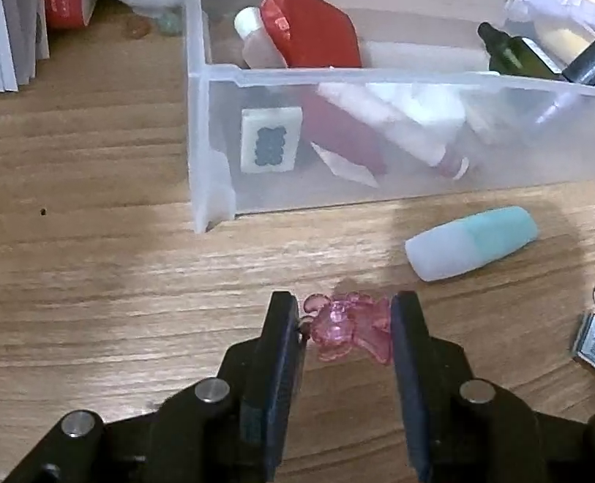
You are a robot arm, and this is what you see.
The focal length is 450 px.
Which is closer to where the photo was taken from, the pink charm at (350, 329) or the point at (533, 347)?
the pink charm at (350, 329)
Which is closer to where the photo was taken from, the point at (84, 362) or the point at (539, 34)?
the point at (84, 362)
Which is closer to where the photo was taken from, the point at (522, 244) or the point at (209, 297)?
the point at (209, 297)
